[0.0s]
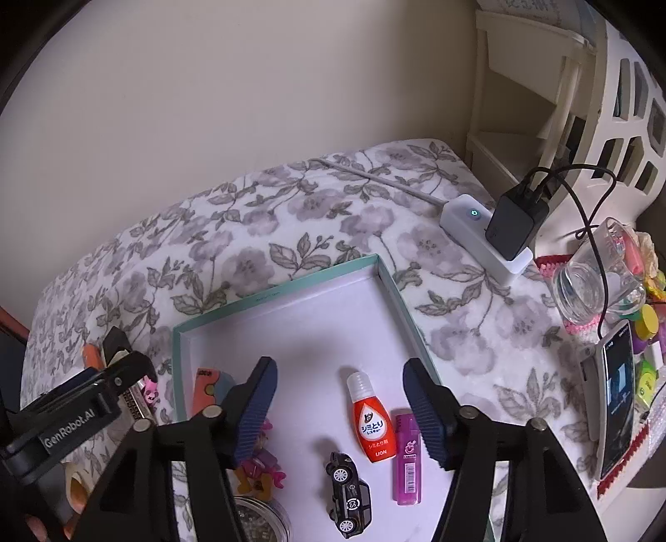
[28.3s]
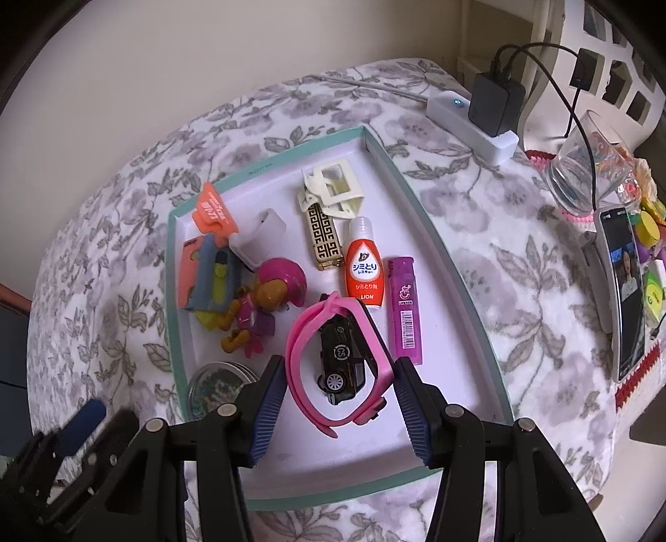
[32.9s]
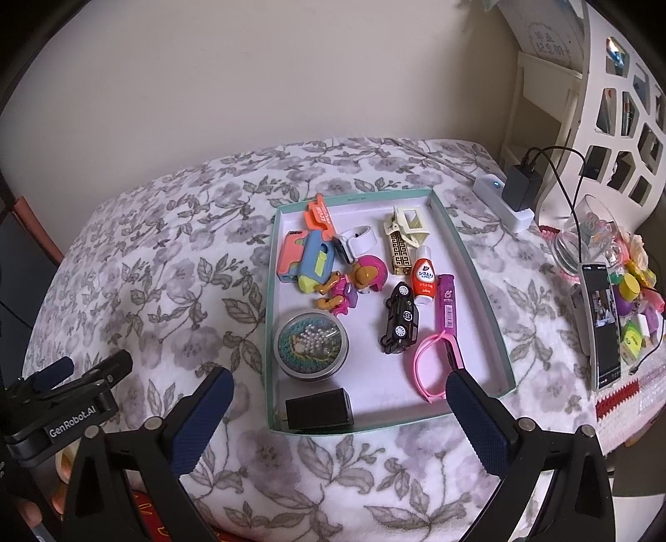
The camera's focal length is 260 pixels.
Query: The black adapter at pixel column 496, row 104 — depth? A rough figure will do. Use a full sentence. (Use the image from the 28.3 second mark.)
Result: In camera coordinates, the black adapter at pixel column 496, row 104 has a depth of 0.16 m.
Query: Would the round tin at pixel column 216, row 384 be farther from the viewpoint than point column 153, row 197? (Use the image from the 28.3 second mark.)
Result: Nope.
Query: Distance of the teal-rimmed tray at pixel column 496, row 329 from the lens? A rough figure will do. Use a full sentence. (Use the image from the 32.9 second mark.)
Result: From where the picture was taken, the teal-rimmed tray at pixel column 496, row 329 is about 0.22 m away.
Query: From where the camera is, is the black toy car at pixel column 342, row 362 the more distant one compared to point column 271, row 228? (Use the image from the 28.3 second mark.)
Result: Nope.
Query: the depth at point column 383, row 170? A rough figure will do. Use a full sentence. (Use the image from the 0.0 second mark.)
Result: Relative to the camera, point column 383, row 170 sits at a depth of 0.35 m.
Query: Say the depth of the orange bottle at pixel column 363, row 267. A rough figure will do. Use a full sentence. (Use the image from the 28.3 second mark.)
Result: The camera is separated from the orange bottle at pixel column 363, row 267 by 0.18 m.
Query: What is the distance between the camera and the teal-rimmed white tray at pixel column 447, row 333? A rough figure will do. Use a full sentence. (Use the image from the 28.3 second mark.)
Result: The camera is separated from the teal-rimmed white tray at pixel column 447, row 333 by 0.18 m.
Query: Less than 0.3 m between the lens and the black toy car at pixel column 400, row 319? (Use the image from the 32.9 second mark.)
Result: Yep.
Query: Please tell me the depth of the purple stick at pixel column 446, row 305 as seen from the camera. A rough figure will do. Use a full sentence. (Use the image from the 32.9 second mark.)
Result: The purple stick at pixel column 446, row 305 is at a depth of 0.26 m.
